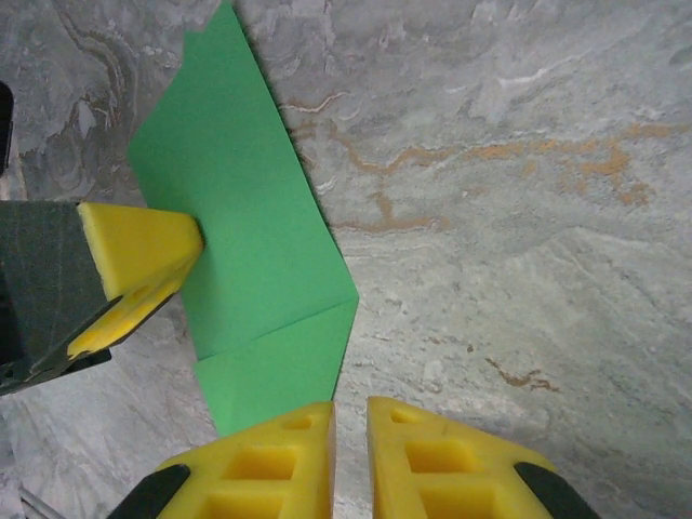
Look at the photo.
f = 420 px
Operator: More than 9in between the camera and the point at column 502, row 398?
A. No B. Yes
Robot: A.
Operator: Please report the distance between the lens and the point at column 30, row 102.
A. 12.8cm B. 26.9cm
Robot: B.
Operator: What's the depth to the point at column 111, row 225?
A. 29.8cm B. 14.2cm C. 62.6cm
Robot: B.
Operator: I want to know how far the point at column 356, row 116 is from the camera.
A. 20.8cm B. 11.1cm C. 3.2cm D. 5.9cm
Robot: B.
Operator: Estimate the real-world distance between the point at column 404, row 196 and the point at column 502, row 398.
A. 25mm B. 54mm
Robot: B.
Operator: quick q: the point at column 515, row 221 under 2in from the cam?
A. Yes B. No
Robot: B.
